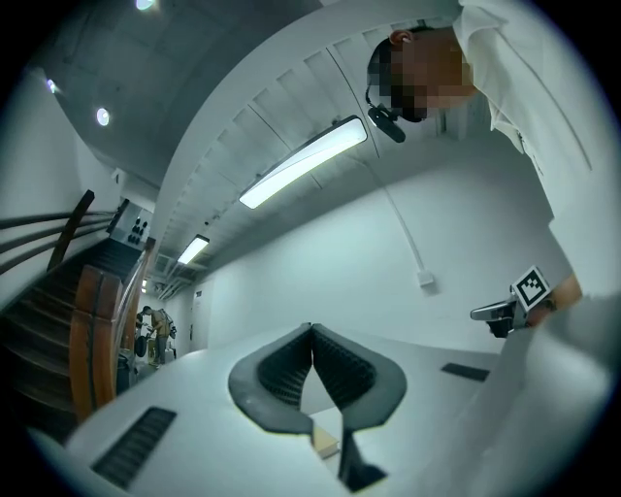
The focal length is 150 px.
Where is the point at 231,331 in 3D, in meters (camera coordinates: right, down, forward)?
(-1.085, 1.145, 1.748)

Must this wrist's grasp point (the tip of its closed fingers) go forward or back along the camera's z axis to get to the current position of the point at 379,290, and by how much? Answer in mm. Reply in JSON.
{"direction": "forward", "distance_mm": 839}

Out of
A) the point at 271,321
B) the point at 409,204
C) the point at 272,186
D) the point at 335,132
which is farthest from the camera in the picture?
the point at 271,321

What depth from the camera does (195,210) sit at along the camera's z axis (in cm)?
177.3

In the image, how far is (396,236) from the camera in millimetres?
1009

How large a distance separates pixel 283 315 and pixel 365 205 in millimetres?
1311

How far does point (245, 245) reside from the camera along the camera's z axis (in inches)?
89.70

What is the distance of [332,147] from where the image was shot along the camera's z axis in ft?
3.009

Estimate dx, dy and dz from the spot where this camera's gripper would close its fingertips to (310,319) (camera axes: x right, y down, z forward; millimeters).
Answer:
(0, 548, 1071)

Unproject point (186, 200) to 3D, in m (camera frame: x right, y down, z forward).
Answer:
(-1.662, -0.671, 1.591)

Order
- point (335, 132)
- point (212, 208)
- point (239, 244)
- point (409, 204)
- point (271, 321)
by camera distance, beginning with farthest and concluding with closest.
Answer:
point (239, 244)
point (212, 208)
point (271, 321)
point (409, 204)
point (335, 132)

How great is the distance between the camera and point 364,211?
4.095 feet

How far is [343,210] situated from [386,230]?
1.573 feet

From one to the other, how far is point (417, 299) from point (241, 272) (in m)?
2.162

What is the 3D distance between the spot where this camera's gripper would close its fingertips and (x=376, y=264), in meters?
1.045

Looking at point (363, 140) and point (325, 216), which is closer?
point (363, 140)

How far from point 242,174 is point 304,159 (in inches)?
32.71

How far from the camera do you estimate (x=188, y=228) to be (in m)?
2.096

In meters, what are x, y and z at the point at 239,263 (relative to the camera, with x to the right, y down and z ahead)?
(-1.122, 0.222, 2.211)

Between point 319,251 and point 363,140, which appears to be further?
point 319,251

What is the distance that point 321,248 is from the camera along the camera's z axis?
1.378 metres

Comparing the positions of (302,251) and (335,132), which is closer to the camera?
(335,132)

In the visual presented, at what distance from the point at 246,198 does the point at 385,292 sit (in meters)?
1.414

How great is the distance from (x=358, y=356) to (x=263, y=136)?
156.4cm

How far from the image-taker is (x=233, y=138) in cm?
106.6

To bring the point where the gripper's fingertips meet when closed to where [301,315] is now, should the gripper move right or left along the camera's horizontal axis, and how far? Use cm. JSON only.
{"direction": "left", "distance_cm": 7.8}

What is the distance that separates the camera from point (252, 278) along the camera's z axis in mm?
1855
